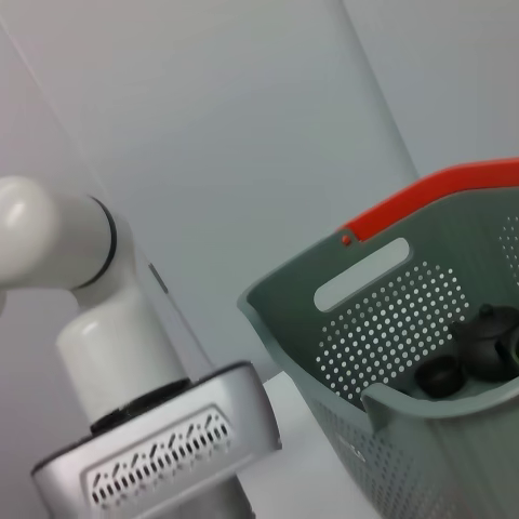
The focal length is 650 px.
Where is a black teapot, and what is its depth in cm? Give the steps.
Pixel: (482, 337)
Opposite edges: (479, 377), (492, 306)
Span in pixels = √((492 − 479)² + (377 − 306)²) = 72 px
Real span ≈ 6.8 cm
Distance = focal length × real span / span in pixels = 650 × 6.8 / 72 = 61.4 cm
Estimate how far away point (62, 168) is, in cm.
75.0
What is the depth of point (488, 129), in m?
0.675
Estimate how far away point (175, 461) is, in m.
0.313
